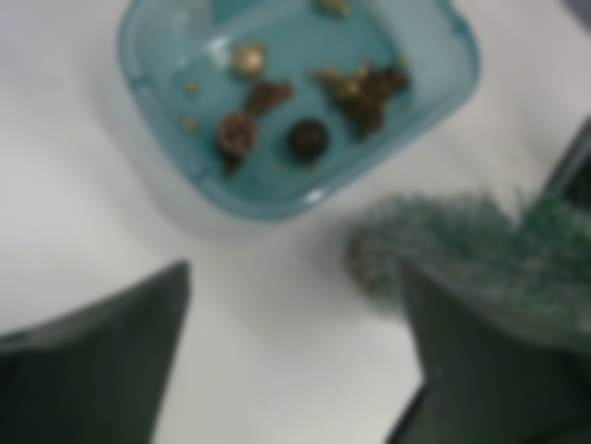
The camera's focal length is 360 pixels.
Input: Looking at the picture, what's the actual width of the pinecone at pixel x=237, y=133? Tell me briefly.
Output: The span of the pinecone at pixel x=237, y=133 from edge to edge is 4.5 centimetres.
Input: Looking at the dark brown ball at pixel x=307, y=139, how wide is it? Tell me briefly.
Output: The estimated width of the dark brown ball at pixel x=307, y=139 is 4.6 centimetres.
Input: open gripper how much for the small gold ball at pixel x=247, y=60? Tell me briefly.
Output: To grasp the small gold ball at pixel x=247, y=60, the gripper must open about 3.6 centimetres.
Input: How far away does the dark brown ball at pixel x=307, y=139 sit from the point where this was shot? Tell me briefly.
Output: The distance between the lens and the dark brown ball at pixel x=307, y=139 is 38.8 centimetres.
